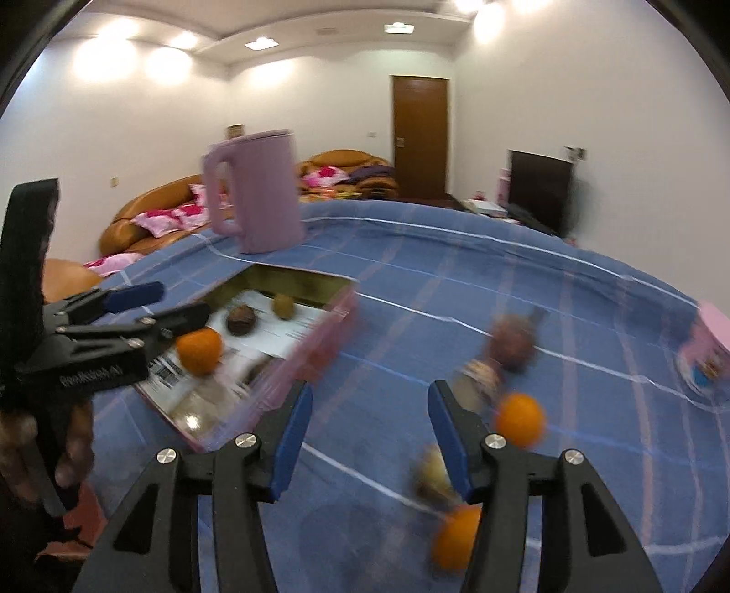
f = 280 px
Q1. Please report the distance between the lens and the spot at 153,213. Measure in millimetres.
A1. Its depth is about 1774 millimetres.

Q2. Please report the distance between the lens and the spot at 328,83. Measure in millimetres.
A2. Its depth is about 3125 millimetres.

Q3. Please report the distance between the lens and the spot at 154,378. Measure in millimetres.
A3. Its depth is about 208 millimetres.

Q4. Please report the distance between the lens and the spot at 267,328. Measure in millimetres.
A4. Its depth is about 281 millimetres.

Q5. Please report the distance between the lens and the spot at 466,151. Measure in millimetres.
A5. Its depth is about 3132 millimetres.

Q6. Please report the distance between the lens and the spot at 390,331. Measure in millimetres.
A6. Its depth is about 273 millimetres.

